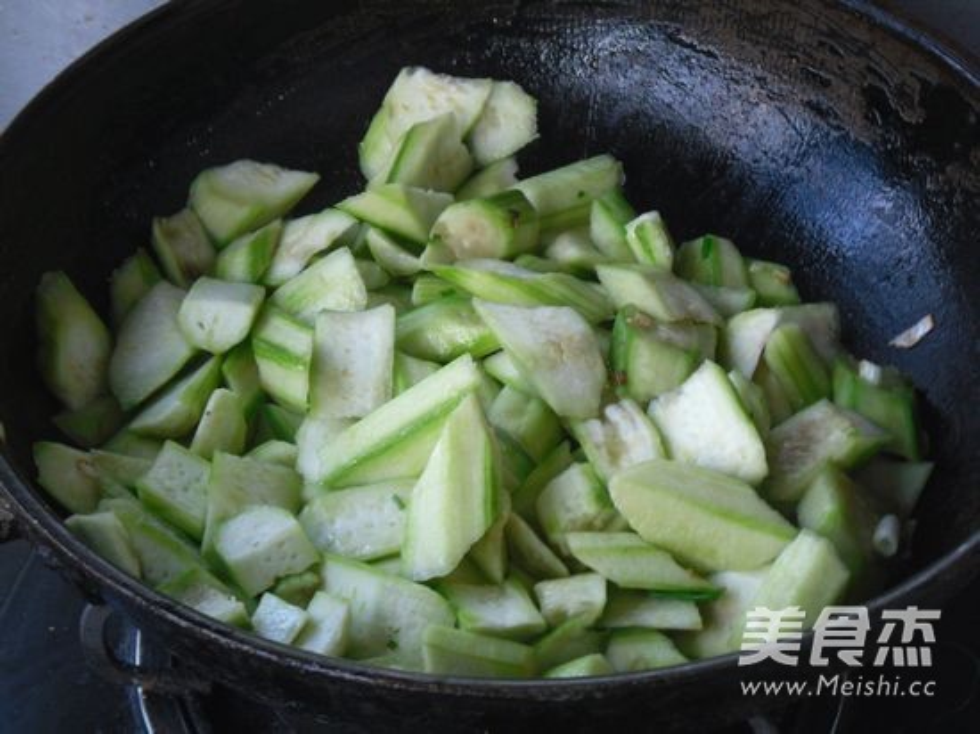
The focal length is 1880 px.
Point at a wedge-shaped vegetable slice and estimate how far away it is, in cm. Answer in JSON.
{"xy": [701, 515], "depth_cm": 54.6}
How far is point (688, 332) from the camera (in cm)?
61.2
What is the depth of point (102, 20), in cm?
72.8
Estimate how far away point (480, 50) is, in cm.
68.9
